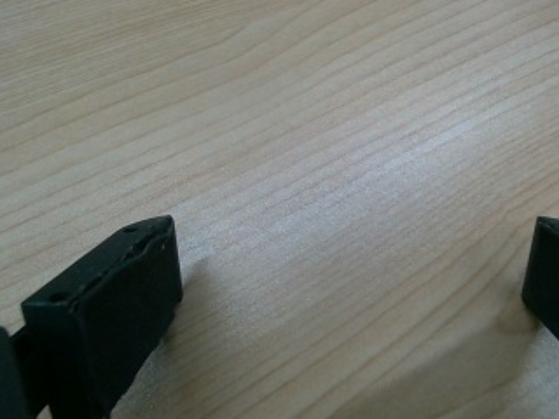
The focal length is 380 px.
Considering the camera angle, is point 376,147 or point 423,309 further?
point 376,147

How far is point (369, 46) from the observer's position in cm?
13.5

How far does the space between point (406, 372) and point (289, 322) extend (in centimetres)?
3.1

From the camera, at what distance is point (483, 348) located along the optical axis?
9.0 centimetres

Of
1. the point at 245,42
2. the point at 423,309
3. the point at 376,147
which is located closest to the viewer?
the point at 423,309

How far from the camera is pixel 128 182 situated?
0.390ft

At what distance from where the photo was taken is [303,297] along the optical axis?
0.10m

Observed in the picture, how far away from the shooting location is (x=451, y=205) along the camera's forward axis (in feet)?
0.35

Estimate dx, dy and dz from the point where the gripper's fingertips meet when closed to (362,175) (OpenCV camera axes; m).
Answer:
(0.006, -0.018, 0.001)

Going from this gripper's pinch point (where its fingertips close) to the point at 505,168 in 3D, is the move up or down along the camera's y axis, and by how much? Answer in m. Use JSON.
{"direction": "up", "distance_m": 0.020}

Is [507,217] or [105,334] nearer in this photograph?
[105,334]

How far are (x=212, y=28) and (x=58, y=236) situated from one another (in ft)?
0.29

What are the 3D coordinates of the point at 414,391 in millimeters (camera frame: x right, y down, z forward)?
(33, 44, 88)

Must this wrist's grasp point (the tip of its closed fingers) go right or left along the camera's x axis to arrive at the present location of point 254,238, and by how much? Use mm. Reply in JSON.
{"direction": "left", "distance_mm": 27}

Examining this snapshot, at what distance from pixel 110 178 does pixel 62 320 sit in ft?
0.23

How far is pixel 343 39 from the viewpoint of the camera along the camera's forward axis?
13.7 centimetres

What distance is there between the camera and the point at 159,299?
0.08 m

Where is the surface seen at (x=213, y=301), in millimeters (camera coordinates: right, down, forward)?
(-17, 24, 102)

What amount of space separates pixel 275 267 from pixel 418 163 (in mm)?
54

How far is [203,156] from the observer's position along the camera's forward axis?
12.1cm

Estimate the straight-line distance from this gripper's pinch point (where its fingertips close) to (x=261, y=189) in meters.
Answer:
0.03

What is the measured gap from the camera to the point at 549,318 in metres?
0.08

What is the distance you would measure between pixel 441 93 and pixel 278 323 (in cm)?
9.2

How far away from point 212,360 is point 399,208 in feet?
0.21

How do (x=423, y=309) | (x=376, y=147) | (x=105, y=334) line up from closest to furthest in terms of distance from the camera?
(x=105, y=334) < (x=423, y=309) < (x=376, y=147)

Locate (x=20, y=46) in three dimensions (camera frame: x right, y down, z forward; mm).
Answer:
(-95, -60, 147)

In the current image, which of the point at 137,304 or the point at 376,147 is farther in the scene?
the point at 376,147
